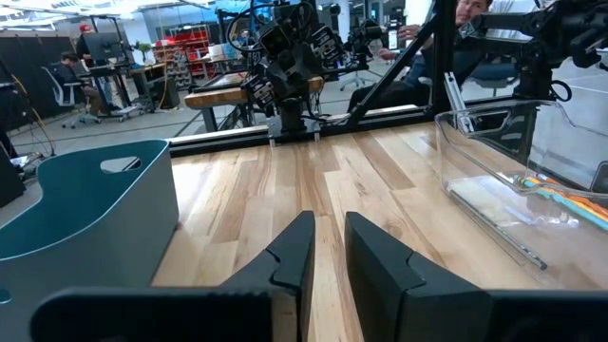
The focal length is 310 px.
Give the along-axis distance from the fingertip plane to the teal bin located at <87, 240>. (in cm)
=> 10.9 centimetres
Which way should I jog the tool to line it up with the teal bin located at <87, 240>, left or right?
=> Left
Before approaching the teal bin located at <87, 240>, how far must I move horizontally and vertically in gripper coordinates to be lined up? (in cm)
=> Left 18.1 centimetres; down 7.5 centimetres
